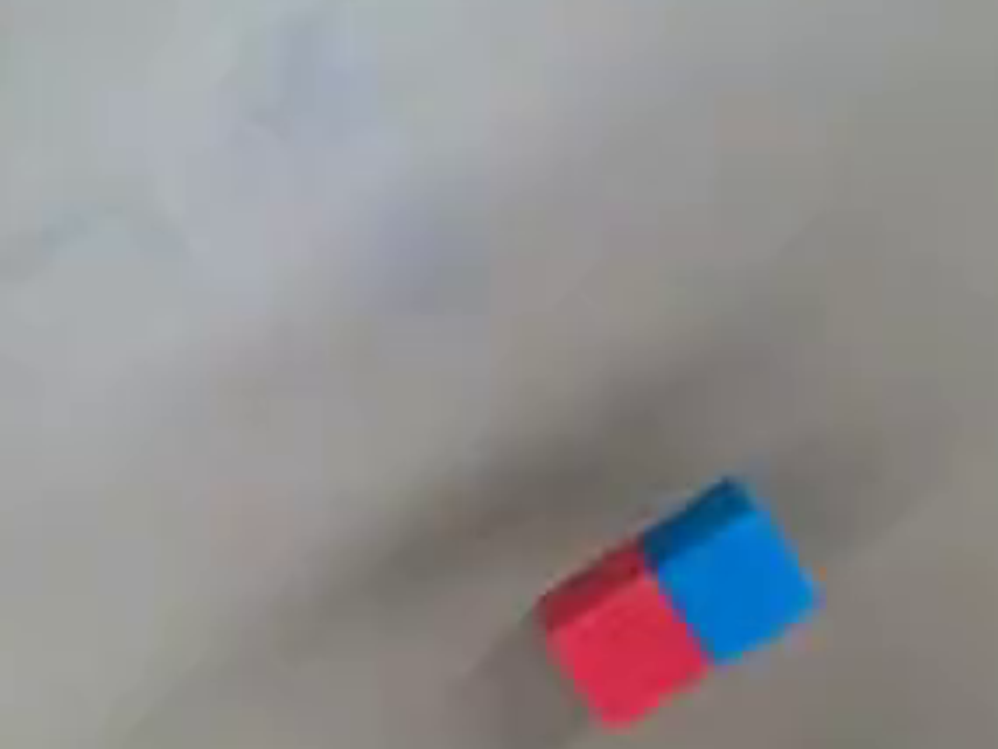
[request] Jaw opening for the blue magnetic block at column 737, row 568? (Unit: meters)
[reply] It measures about 0.036 m.
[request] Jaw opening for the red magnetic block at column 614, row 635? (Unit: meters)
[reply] It measures about 0.034 m.
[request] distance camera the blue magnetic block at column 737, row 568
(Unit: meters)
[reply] Around 0.375 m.
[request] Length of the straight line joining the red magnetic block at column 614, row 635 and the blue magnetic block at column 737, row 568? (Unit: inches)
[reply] Roughly 1.5 in in a straight line.
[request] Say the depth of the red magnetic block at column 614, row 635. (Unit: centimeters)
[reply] Depth: 37.4 cm.
